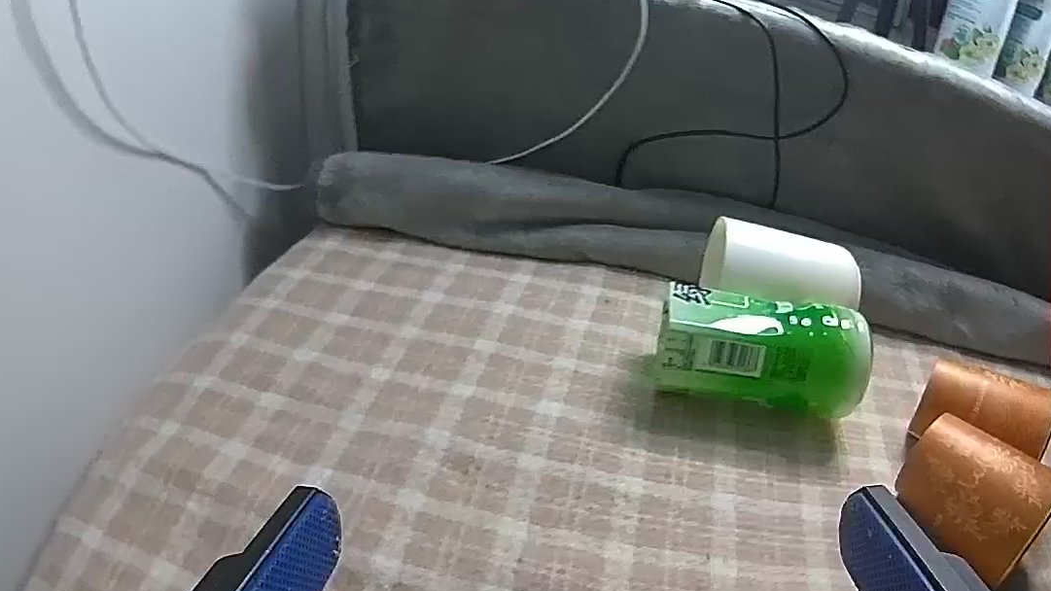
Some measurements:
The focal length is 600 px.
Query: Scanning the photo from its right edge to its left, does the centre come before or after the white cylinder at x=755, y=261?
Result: after
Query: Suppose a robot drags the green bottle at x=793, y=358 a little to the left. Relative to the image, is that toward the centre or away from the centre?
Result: toward the centre
